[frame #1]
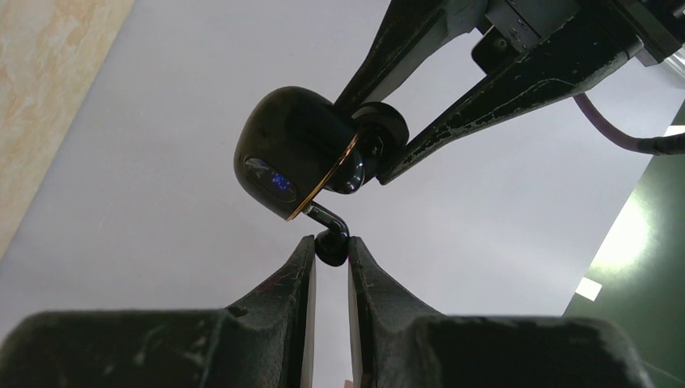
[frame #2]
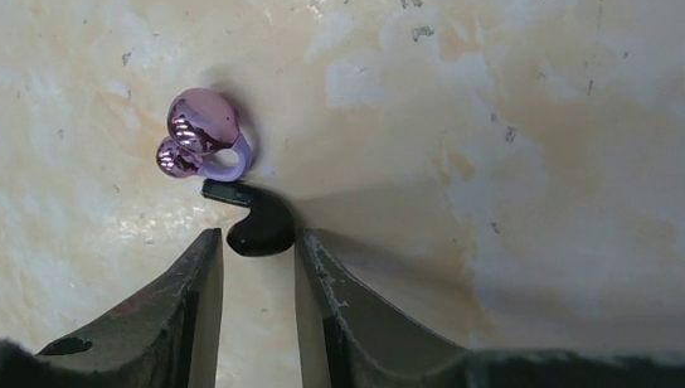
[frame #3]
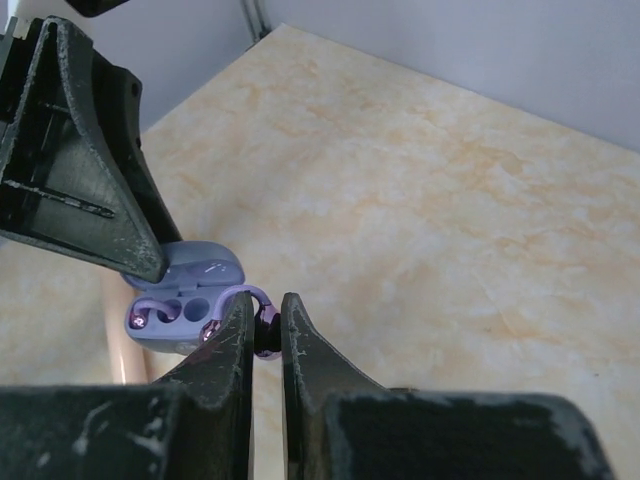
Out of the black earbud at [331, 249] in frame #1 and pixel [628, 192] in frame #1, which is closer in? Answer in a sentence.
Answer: Between the black earbud at [331, 249] in frame #1 and pixel [628, 192] in frame #1, the one that comes first in depth is the black earbud at [331, 249] in frame #1.
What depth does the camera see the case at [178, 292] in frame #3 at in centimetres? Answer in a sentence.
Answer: The distance between the lens and the case at [178, 292] in frame #3 is 20.4 centimeters.
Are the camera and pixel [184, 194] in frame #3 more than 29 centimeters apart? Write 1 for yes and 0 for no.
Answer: 1
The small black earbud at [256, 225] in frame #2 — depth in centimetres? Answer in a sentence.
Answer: Seen from the camera, the small black earbud at [256, 225] in frame #2 lies at a depth of 14.2 centimeters.
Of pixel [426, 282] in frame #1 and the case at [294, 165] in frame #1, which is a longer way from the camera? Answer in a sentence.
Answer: From the camera's viewpoint, the farther of pixel [426, 282] in frame #1 and the case at [294, 165] in frame #1 is pixel [426, 282] in frame #1.
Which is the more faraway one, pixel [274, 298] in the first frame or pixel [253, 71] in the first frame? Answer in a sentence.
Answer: Depth comparison of pixel [274, 298] in the first frame and pixel [253, 71] in the first frame: the farther is pixel [253, 71] in the first frame.
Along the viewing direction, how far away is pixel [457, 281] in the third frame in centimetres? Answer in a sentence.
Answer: Pixel [457, 281] in the third frame lies at roughly 43.7 centimeters from the camera.
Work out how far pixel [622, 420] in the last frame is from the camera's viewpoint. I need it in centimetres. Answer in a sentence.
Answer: The image puts pixel [622, 420] in the last frame at a depth of 35.3 centimeters.
